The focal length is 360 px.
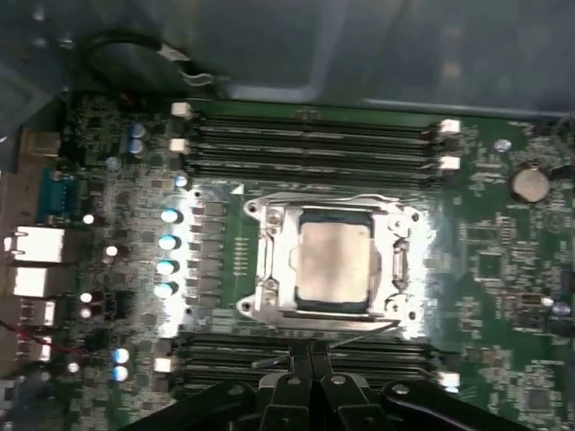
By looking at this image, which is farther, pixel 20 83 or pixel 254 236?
pixel 254 236

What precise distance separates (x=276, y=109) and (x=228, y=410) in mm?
163

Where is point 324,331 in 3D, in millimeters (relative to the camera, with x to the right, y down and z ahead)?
(22, 62, 198)

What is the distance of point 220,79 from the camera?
0.646 feet

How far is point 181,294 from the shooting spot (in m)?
0.199

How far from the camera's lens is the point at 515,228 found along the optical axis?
8.18 inches

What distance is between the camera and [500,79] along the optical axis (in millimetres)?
172

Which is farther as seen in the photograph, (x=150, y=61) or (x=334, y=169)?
(x=334, y=169)

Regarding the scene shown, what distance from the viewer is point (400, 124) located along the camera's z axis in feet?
0.683

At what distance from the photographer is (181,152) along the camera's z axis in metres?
0.190

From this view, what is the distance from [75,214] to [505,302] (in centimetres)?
25.2

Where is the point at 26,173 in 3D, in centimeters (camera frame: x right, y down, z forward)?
(-13.2, -2.3, 17.9)

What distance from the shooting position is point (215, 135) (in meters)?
0.204

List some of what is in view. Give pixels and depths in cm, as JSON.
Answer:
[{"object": "round coin battery", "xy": [529, 184], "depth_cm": 20.4}, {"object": "green motherboard", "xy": [503, 270], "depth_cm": 20.6}, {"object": "cpu cover", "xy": [330, 216], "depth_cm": 20.1}]

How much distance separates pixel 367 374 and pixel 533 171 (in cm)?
15.1

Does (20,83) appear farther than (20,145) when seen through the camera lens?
No

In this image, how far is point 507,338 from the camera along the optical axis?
0.203 m
